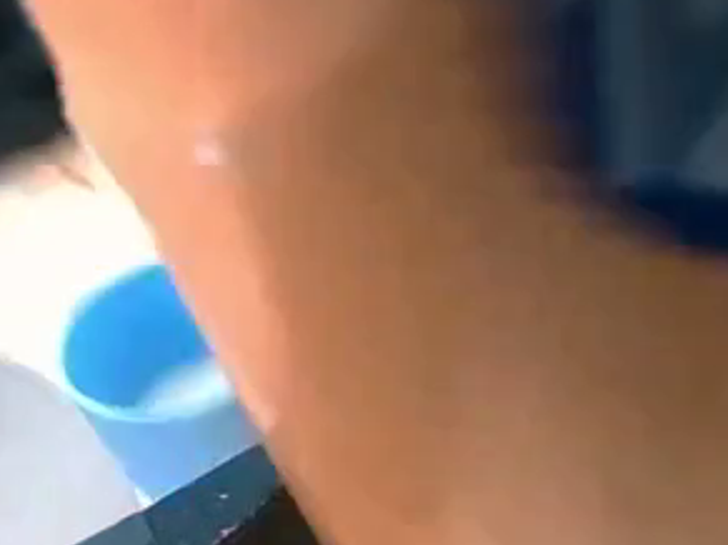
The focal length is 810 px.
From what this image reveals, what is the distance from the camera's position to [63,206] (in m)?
0.53

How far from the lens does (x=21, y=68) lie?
1.790 feet

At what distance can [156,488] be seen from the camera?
0.30 m

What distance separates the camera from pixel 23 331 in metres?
0.45

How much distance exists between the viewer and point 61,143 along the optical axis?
0.58m

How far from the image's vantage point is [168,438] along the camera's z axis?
272 millimetres

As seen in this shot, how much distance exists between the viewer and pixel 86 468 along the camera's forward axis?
0.38 meters

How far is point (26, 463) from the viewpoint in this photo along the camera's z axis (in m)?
0.39
